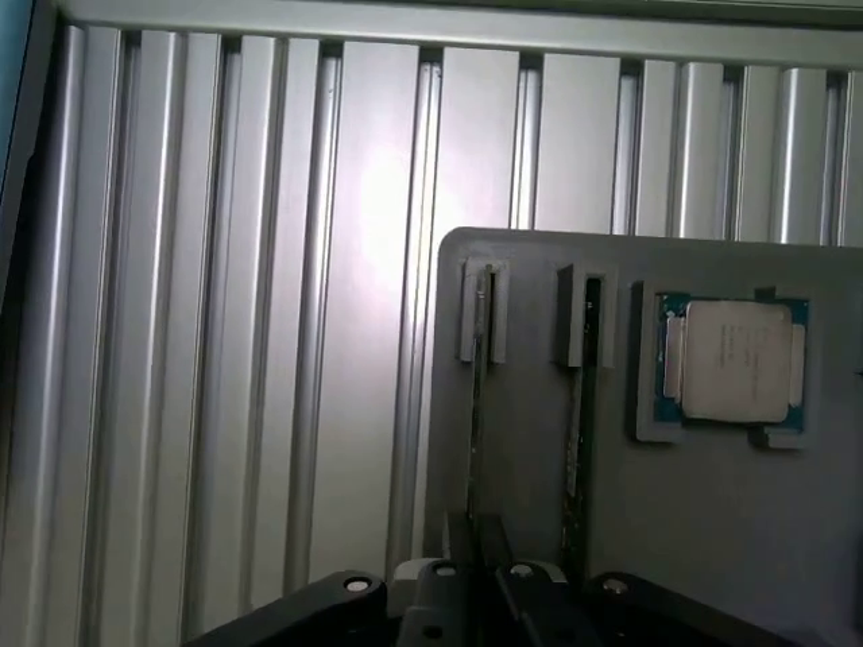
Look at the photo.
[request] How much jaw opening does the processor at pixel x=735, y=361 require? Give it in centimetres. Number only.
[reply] 5.2
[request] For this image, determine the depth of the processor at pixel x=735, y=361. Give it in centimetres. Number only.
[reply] 18.4
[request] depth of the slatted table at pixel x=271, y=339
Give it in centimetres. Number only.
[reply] 20.9
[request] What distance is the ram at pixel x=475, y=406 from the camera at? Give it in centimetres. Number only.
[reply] 19.3
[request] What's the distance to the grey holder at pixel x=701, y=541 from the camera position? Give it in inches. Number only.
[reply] 7.7
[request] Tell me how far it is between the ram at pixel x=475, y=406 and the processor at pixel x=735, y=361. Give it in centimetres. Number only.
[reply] 9.2
